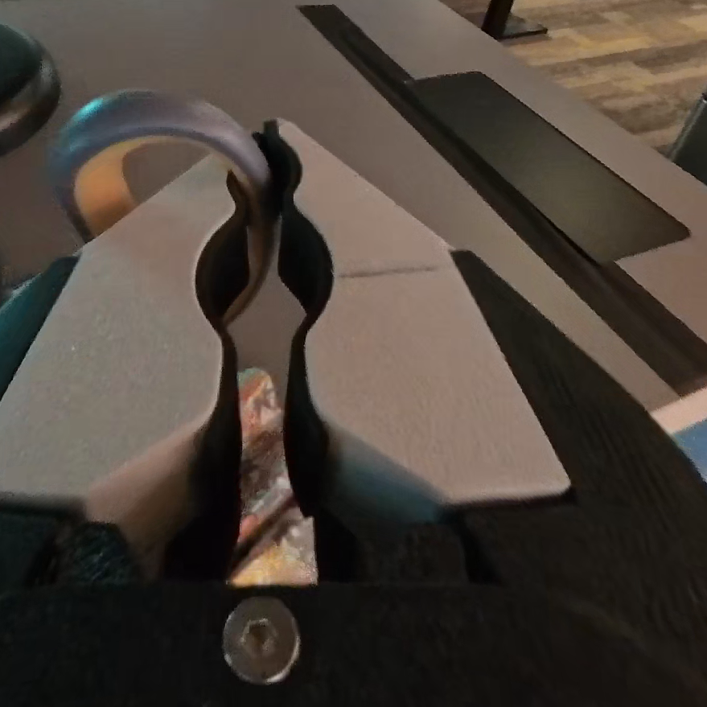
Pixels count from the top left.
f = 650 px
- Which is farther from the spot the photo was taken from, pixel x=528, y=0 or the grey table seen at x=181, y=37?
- Pixel x=528, y=0
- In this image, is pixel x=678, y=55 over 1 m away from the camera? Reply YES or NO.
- YES
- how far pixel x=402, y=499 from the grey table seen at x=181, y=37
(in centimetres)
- 62.5 cm
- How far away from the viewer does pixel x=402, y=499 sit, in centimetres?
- 7.3 cm
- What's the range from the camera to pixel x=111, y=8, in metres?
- 0.593 m
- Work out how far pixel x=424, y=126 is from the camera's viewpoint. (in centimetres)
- 53.9 cm
